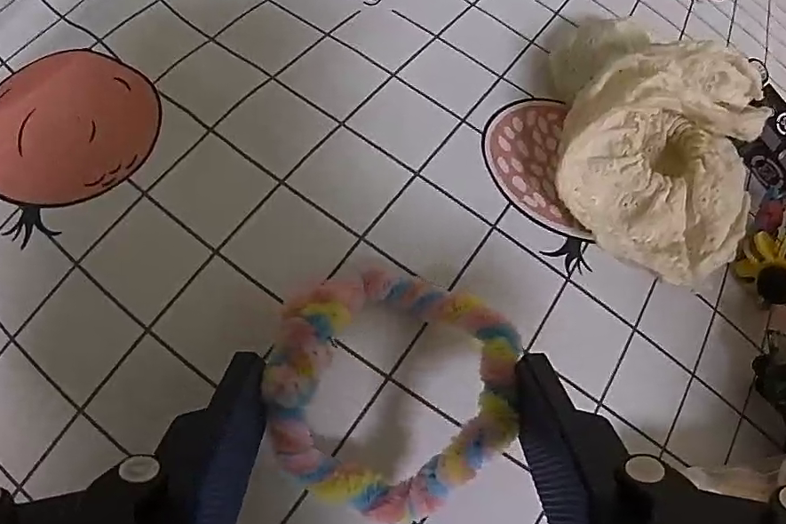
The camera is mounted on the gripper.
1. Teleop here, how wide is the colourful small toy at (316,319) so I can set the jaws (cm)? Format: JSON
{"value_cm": 5.8}
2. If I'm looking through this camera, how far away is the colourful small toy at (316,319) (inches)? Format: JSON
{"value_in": 4.9}
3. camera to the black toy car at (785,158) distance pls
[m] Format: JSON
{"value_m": 0.191}
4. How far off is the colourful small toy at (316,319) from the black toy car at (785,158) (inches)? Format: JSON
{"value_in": 8.2}
